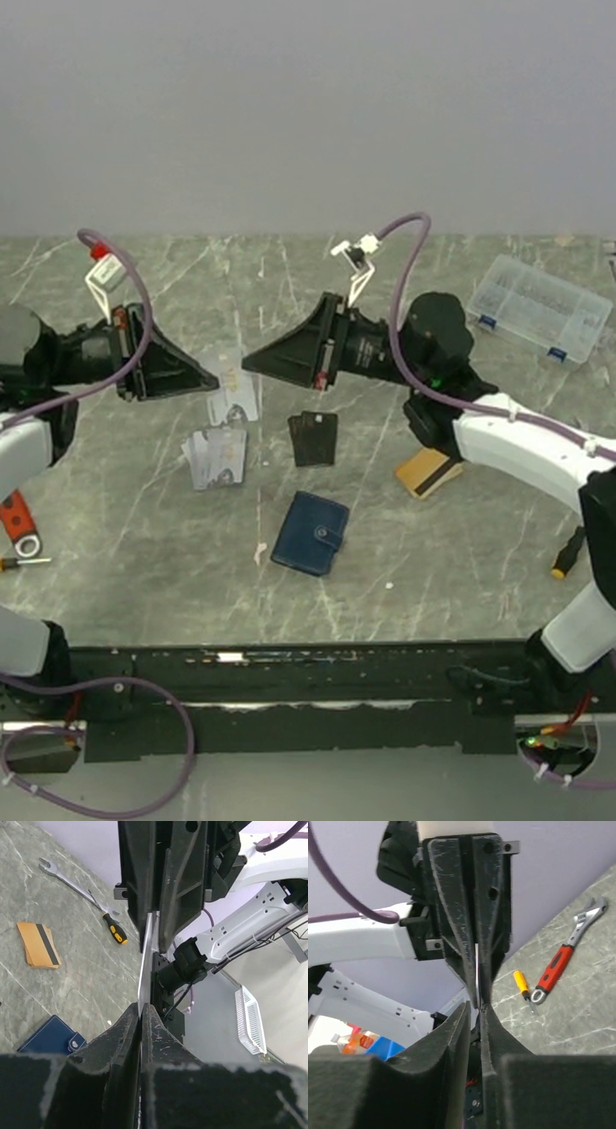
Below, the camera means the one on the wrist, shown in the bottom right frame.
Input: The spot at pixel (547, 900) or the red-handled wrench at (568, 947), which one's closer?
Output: The red-handled wrench at (568, 947)
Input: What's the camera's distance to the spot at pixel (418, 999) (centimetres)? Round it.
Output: 87 centimetres
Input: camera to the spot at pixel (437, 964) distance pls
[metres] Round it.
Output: 0.79 metres
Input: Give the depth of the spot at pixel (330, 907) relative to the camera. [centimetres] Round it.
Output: 69 centimetres
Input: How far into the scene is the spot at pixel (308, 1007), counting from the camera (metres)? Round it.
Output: 0.43 metres
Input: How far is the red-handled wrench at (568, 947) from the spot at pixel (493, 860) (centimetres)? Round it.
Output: 39 centimetres
